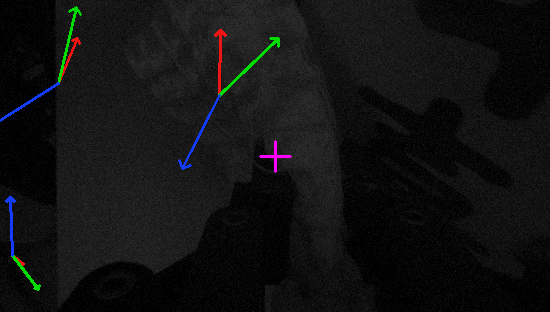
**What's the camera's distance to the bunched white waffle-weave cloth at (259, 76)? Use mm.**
80

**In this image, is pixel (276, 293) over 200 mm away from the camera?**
no

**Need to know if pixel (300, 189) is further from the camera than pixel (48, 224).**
no

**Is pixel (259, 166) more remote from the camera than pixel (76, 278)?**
no

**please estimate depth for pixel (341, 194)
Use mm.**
81

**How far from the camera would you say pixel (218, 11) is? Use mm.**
83

